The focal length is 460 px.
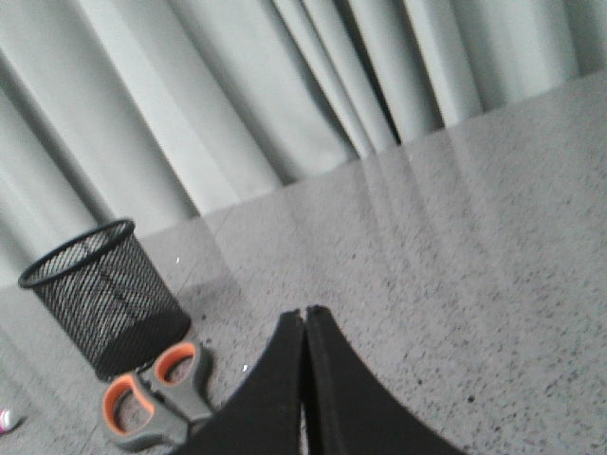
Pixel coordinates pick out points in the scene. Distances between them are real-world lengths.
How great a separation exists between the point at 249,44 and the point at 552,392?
1.728 ft

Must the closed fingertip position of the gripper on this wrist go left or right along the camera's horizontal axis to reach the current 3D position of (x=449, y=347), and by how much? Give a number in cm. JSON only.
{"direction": "right", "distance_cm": 7.4}

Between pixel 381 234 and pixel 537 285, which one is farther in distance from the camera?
pixel 381 234

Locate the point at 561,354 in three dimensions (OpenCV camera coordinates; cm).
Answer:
(11.6, 6.2, 21.3)

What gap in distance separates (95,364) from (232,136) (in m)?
0.352

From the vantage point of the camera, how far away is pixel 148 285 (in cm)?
35.5

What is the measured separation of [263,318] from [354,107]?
1.115 ft

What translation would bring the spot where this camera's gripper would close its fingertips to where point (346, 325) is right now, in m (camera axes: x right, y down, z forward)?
(0.025, 0.037, 0.180)

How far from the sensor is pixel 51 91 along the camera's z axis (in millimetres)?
606

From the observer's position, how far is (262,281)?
0.403 meters

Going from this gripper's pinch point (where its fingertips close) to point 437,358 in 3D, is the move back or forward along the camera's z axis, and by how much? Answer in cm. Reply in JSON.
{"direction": "forward", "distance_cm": 12.4}

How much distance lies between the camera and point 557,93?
20.70 inches

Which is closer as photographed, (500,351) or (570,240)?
(500,351)

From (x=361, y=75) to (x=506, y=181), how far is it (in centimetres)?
25.8

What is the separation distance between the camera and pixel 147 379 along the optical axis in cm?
33.4

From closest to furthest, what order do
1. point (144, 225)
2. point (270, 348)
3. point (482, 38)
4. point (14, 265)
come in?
point (270, 348) → point (482, 38) → point (144, 225) → point (14, 265)

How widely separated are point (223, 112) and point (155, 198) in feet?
0.569

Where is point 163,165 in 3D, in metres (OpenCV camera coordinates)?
(-0.209, -0.076, 0.678)

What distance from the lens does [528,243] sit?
29.7cm

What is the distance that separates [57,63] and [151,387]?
47.6 cm

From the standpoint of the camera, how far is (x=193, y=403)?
0.899 feet

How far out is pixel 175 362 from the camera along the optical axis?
13.31 inches

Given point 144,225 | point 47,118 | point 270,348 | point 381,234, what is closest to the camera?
point 270,348

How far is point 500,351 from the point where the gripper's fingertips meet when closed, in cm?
15.0

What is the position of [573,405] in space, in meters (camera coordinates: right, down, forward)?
(0.108, 0.076, 0.189)

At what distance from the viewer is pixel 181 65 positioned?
0.580 meters

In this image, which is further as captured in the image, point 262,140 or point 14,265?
point 14,265
